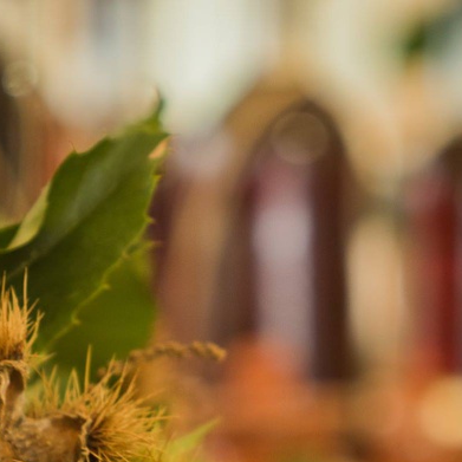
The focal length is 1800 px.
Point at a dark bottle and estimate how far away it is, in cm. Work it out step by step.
Pixel: (292, 246)
Endpoints: (297, 101), (297, 366)
Apparent span = 366 - 101 = 265 px
Physical span ≈ 20.5 cm
Distance = focal length · physical span / apparent span = 1800 · 20.5 / 265 = 139.2 cm
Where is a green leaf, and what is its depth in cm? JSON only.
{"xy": [54, 235], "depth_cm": 60.5}
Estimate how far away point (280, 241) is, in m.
1.384
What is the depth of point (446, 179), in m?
1.460
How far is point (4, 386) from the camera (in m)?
0.553
